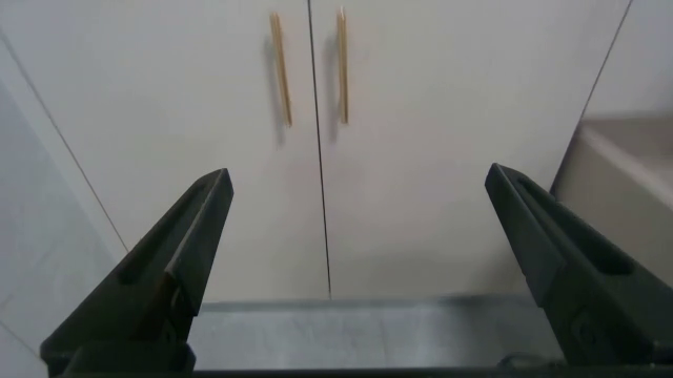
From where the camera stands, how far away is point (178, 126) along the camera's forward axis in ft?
1.669

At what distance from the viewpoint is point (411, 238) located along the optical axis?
2.195 feet

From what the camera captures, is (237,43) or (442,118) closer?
(237,43)

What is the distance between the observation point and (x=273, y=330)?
2.712 feet

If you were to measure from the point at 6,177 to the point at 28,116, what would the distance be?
0.094m

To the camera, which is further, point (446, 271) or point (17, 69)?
point (446, 271)

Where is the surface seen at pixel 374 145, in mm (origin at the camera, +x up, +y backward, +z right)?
(76, -538, 60)

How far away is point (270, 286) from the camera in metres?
0.750

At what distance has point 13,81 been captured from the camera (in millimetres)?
462

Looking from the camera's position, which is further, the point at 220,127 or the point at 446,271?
the point at 446,271

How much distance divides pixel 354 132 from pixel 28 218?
1.647ft

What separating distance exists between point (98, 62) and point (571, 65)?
2.092 ft

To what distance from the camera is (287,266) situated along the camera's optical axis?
709 millimetres

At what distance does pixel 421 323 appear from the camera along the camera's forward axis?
829mm

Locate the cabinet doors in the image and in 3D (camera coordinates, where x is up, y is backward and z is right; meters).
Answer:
(422,158), at (0.058, -0.554, 0.138)

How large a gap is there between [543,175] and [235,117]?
513mm

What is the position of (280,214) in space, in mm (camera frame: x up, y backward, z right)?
(-38, -622, -102)

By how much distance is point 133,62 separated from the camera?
449 mm
